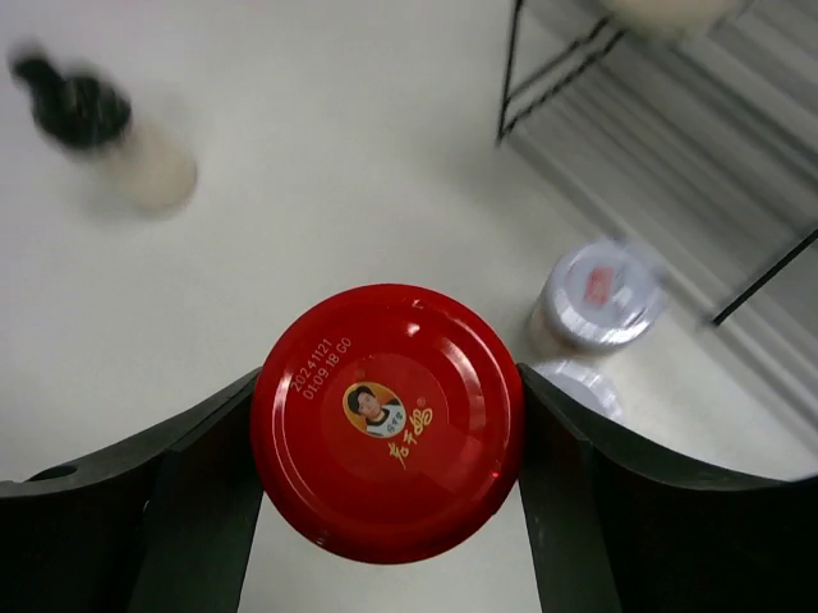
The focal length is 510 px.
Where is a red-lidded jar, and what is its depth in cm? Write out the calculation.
Position in the image: (387, 427)
Edge pixels: (387, 285), (387, 562)
Size in the image = 562 - 285 = 277 px
Physical size ~ 6.1 cm
Depth = focal length * physical size / size in the image = 510 * 6.1 / 277 = 11.2 cm
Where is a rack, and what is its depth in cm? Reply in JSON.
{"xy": [680, 143], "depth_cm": 39.7}
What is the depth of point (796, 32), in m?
0.415
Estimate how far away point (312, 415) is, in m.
0.111
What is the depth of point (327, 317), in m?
0.119
